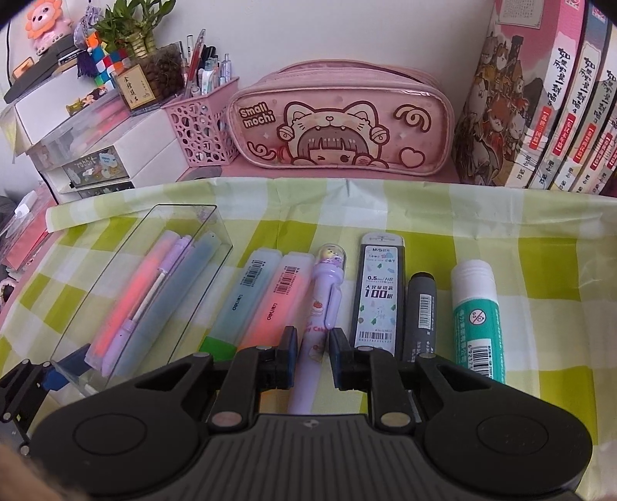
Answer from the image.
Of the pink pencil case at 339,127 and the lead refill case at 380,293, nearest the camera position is the lead refill case.
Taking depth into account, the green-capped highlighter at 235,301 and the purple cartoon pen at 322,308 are 6.2cm apart.
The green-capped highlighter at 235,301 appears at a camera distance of 18.6cm.
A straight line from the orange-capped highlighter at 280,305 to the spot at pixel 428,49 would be 30.5cm long.
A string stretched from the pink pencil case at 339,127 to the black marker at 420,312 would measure 18.5cm.
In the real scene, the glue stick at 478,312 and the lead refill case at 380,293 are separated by 6.6cm, point to point.
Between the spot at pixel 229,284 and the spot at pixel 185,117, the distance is 23.8cm.
